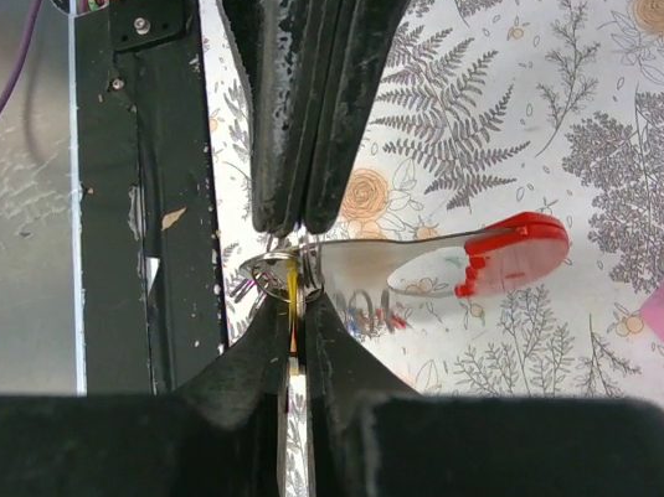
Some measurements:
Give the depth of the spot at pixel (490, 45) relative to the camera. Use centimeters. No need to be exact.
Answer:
39
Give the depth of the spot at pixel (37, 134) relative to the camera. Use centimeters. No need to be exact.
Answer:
47
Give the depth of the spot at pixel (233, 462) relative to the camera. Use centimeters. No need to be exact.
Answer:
5
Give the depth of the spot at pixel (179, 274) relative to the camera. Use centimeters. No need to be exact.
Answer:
41
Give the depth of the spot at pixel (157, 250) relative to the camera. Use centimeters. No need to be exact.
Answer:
42
